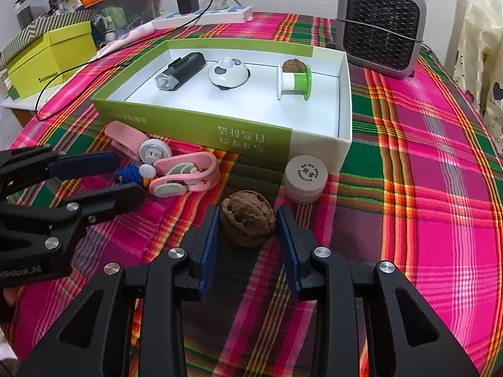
> Let's figure out how wide the walnut-like ball near 246,215 is. Measure in cm. Round it. Answer in JSON.
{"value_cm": 3}
> Between the walnut-like ball near 246,215 and the white round gadget near 229,72, which is nearer the lens? Answer in JSON.
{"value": "walnut-like ball"}
